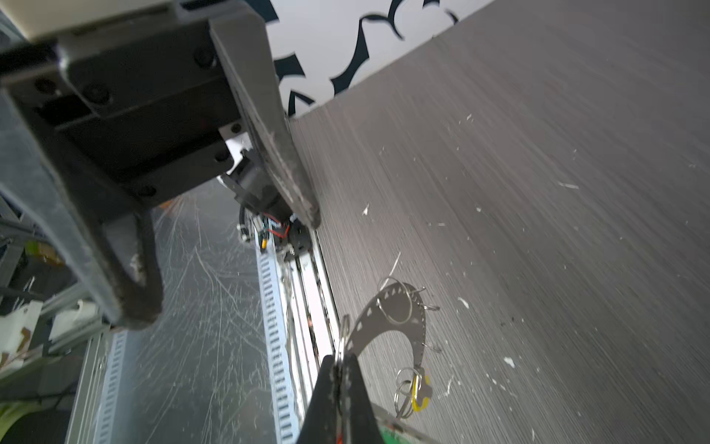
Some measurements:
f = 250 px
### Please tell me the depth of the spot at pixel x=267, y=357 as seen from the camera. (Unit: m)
0.398 m

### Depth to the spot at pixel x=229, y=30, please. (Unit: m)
0.093 m

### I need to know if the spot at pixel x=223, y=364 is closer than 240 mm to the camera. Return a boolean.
false

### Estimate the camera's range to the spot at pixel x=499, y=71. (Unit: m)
0.467 m

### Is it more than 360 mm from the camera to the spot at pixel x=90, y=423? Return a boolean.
true

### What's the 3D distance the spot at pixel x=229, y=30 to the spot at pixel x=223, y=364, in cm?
46.4 cm

